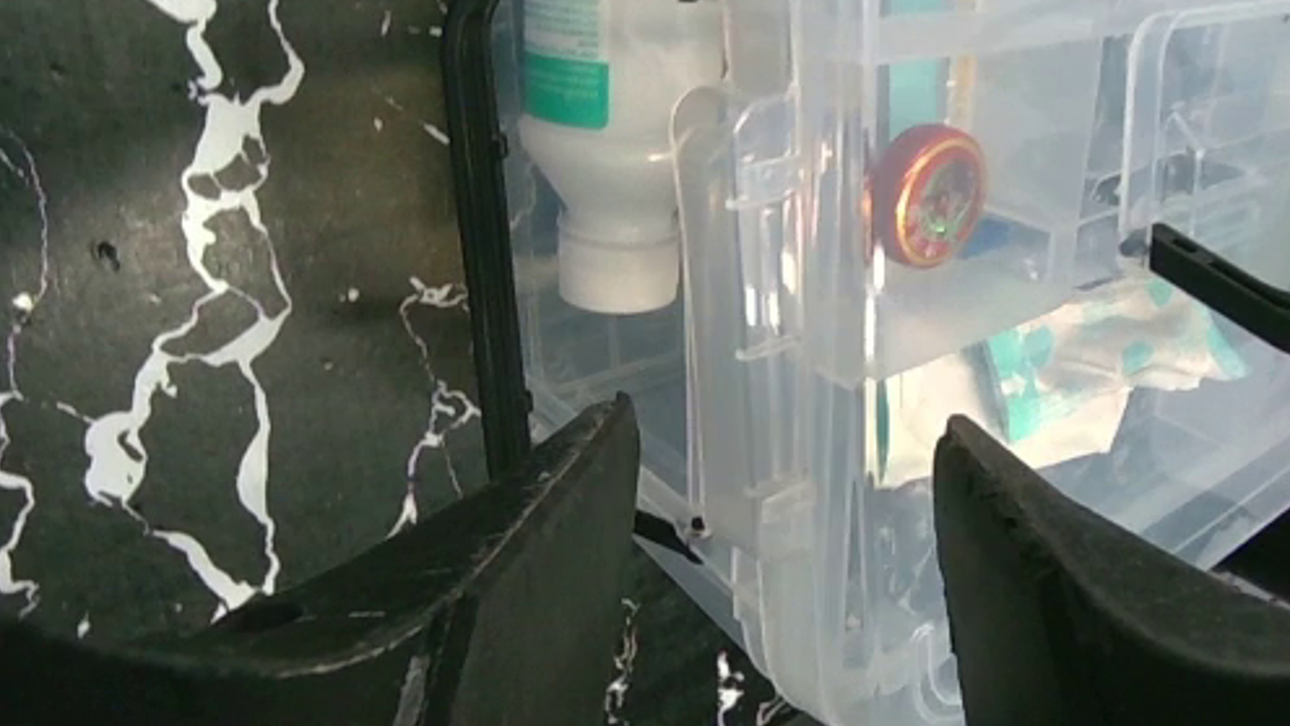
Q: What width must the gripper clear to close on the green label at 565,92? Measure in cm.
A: 1.4
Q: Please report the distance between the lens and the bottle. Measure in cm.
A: 20.7
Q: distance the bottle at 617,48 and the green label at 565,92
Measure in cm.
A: 1.5
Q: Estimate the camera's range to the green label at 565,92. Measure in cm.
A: 21.2
